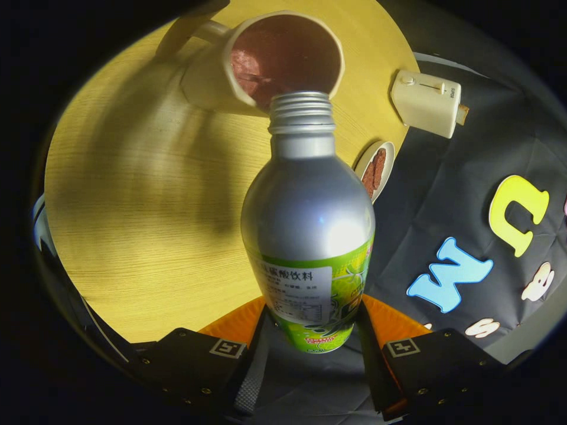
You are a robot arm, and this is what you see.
Order the small dish located at (377, 168) and the bottle located at (308, 236) by distance to the camera: which is closest?

The bottle.

What's the as-the-crow-flies distance from the bottle located at (308, 236) to pixel (194, 314)?

384 millimetres.

what depth is pixel (319, 210) at

67 millimetres.

Tell me which of pixel (202, 163) and the cream toaster located at (426, 103) is more distant from the lens.

The cream toaster located at (426, 103).

Give me the range from the camera to pixel (374, 116).

349 millimetres.

camera to pixel (194, 314) distance pls

310 millimetres.

